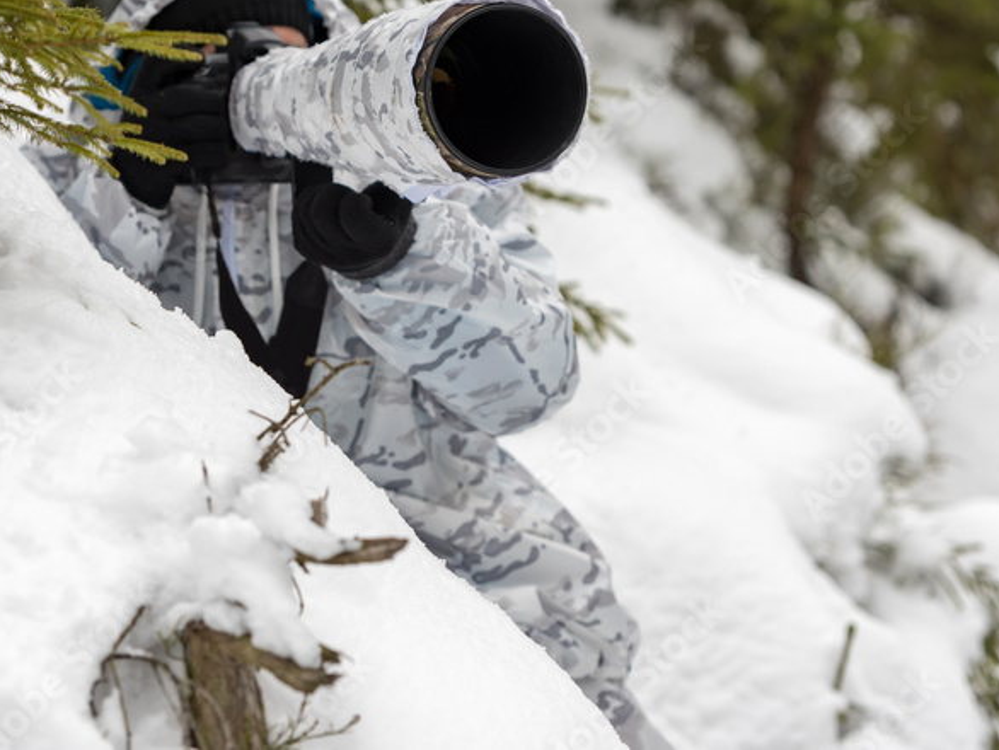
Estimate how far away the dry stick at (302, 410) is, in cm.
599.8
